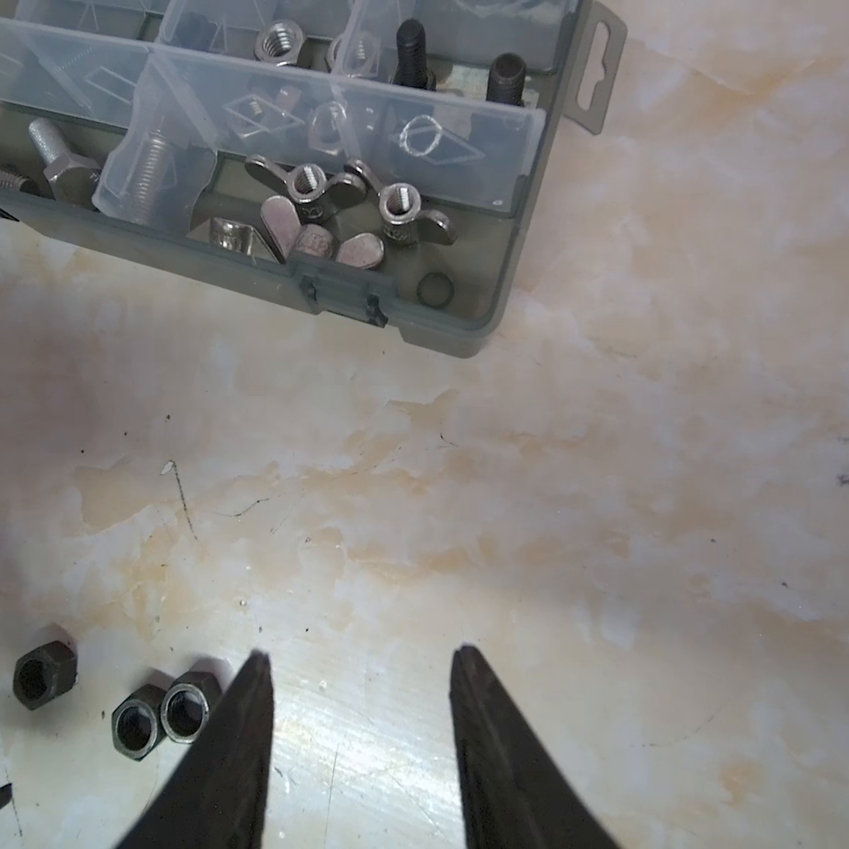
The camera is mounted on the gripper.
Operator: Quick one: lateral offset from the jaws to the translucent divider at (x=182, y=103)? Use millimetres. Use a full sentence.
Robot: The horizontal offset in the image from the tool tip to the translucent divider at (x=182, y=103) is 72mm to the left.
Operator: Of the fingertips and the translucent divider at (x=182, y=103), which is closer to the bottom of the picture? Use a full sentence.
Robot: The fingertips are closer to the bottom edge than the translucent divider at (x=182, y=103).
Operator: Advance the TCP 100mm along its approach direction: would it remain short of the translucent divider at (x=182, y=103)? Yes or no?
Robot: Yes
